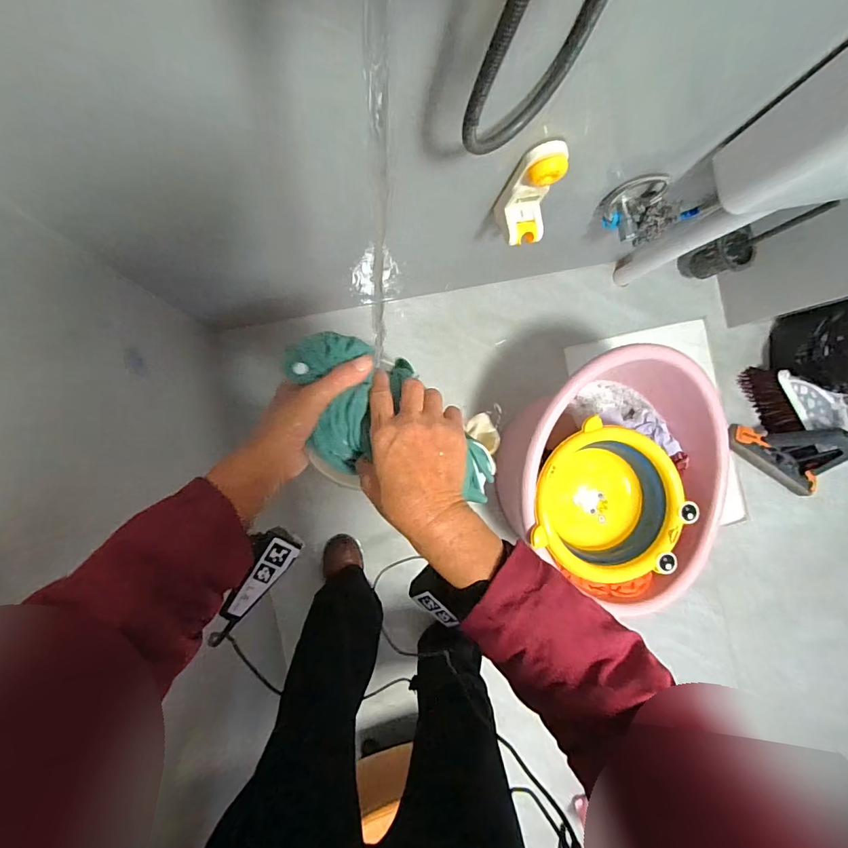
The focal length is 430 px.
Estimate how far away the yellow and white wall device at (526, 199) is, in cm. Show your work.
Endpoints: (553, 139), (511, 246)
Physical size ≈ 16.4 cm
Size in pixels = √((553 - 511)² + (246 - 139)²) = 115 px
Distance = focal length × physical size / size in pixels = 430 × 16.4 / 115 = 61.3 cm
